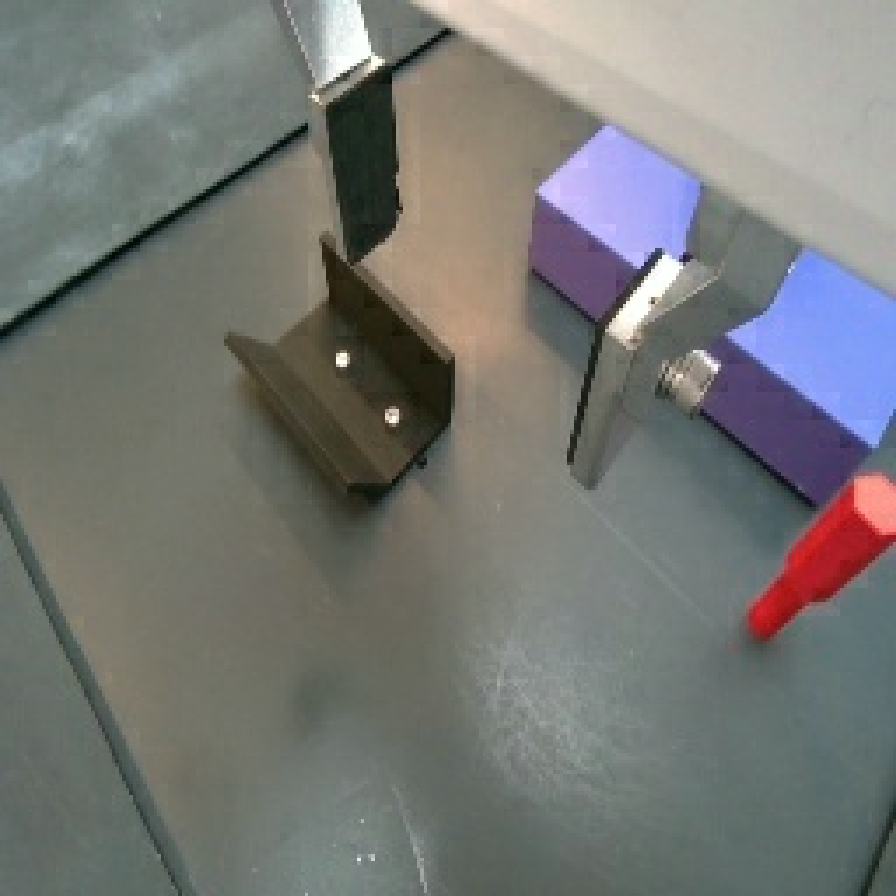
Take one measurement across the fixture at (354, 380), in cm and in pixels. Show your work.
Real span ~ 11.9 cm
Edge pixels: (298, 324), (424, 450)
Span in pixels = sqrt((424 - 298)**2 + (450 - 324)**2) = 178 px
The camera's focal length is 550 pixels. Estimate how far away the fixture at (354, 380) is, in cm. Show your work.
Distance from the camera = focal length * real span / span in pixels = 550 * 11.9 / 178 = 36.8 cm
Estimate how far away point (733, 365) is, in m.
0.323
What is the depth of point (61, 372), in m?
0.375
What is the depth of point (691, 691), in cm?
28.5
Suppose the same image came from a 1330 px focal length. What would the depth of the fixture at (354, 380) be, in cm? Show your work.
Distance from the camera = focal length * real span / span in pixels = 1330 * 11.9 / 178 = 88.9 cm
